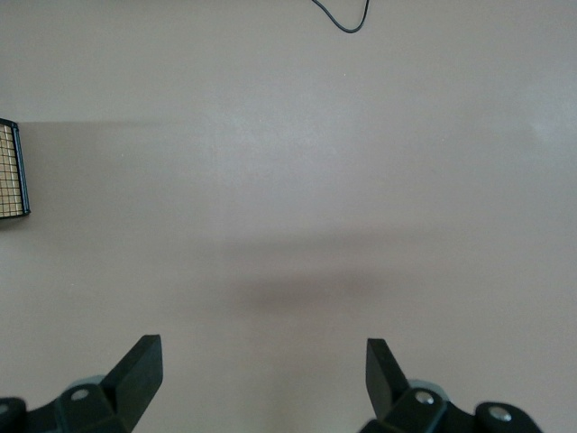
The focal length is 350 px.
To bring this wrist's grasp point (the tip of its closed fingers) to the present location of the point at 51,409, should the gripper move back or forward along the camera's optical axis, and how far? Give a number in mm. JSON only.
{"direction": "back", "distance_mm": 60}

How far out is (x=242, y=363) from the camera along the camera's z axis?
62.9cm

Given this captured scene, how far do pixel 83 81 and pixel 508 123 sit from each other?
72.5cm

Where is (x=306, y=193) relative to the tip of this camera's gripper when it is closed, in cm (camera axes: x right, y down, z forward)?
(3.7, -10.2, 43.8)

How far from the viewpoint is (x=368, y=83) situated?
1.920ft

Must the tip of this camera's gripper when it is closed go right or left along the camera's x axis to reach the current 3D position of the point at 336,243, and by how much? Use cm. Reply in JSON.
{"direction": "right", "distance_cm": 9.1}

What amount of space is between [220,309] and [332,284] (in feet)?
0.67

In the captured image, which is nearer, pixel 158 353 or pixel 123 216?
pixel 158 353

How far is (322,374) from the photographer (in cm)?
63.3

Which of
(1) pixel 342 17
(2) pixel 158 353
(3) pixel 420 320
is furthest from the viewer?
(3) pixel 420 320

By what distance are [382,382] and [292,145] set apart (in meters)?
0.51

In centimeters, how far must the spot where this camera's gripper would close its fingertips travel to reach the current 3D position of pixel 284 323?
47.7

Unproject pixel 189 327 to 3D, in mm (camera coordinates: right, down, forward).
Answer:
(-181, 197, 622)

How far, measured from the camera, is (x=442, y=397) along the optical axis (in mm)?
107

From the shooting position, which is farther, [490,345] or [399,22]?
[490,345]

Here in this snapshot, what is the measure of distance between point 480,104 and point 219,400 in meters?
0.70

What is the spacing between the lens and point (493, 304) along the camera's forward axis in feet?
2.05

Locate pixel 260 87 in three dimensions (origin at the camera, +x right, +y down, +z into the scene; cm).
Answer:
(-5.2, -21.8, 58.4)

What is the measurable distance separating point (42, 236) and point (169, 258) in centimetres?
22.5

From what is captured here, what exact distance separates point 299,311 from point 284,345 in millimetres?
68

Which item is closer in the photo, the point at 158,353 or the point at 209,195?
the point at 158,353

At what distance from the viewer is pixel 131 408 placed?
12.1 centimetres

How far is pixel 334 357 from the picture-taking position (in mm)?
630

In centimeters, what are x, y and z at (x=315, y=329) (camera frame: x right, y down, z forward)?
(4.3, 20.0, 62.5)

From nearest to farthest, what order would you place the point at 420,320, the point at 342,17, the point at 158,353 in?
the point at 158,353 → the point at 342,17 → the point at 420,320

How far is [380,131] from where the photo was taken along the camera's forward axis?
0.59m

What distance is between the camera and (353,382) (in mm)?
635
